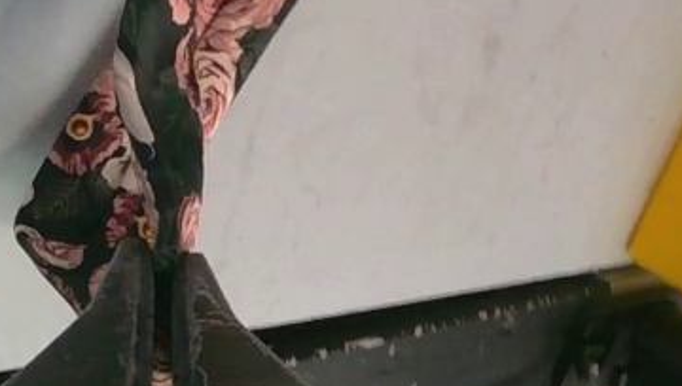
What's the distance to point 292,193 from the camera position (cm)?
The depth is 25.7cm.
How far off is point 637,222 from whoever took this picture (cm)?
Roughly 51.3cm from the viewpoint.
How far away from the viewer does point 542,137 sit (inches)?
It's roughly 14.7in from the lens.
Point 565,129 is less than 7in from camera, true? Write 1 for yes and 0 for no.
0
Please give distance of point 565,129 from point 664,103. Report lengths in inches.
4.0in
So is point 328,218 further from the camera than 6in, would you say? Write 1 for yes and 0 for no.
1
